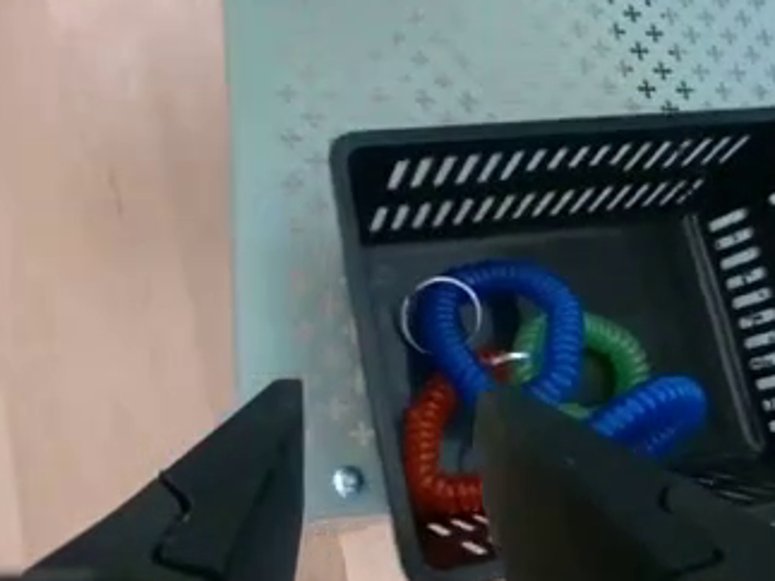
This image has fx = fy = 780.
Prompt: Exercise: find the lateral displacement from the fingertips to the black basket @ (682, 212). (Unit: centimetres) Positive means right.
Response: 11.3

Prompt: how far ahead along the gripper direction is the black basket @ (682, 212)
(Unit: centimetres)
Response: 16.7

